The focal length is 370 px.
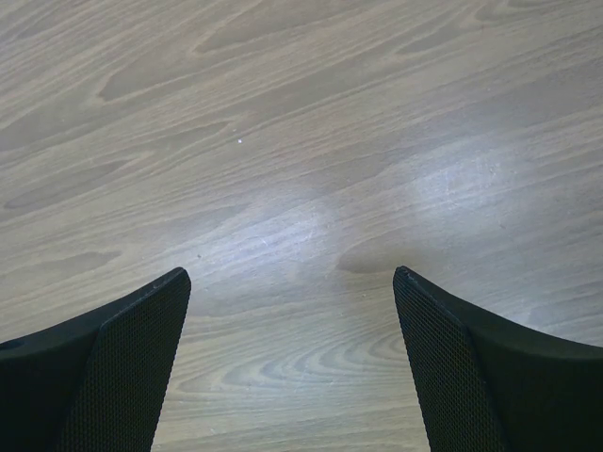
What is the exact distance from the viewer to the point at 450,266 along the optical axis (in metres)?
0.263

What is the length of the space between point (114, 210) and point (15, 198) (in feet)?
0.409

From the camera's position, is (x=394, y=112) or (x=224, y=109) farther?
(x=224, y=109)

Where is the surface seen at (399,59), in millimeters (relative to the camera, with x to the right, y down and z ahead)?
(72, -126, 275)

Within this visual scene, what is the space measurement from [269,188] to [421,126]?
125mm

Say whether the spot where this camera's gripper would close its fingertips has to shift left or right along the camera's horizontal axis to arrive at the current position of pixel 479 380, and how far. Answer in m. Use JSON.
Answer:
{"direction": "right", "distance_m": 0.043}

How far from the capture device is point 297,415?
0.291 meters

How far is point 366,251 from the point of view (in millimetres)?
279

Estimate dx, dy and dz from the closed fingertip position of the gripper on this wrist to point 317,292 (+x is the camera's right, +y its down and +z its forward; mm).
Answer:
(16, 30, 139)

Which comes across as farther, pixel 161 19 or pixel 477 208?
pixel 161 19

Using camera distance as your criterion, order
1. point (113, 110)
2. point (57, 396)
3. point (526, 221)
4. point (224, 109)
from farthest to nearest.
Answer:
point (113, 110) > point (224, 109) > point (526, 221) > point (57, 396)

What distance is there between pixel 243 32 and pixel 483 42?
0.617 ft

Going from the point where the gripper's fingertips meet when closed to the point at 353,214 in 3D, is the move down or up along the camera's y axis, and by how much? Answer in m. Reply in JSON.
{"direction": "up", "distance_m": 0.030}

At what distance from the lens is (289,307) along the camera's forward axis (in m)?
0.294

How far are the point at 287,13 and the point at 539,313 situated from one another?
294mm

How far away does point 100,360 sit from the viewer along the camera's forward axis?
86mm

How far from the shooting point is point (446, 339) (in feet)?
0.313

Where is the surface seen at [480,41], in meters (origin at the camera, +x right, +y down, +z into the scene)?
(0.126, -0.133, 0.260)

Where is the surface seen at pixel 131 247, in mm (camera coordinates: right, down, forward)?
(-157, 17, 334)

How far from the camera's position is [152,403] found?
0.114m

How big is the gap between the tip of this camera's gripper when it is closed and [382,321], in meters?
0.150

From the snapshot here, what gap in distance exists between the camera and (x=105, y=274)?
342 mm

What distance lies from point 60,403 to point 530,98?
298 millimetres

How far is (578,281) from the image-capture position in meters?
0.242

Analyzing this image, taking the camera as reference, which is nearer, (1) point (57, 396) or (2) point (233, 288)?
(1) point (57, 396)

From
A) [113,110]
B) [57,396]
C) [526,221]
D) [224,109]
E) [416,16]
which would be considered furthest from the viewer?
[113,110]

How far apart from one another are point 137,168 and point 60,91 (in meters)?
0.121
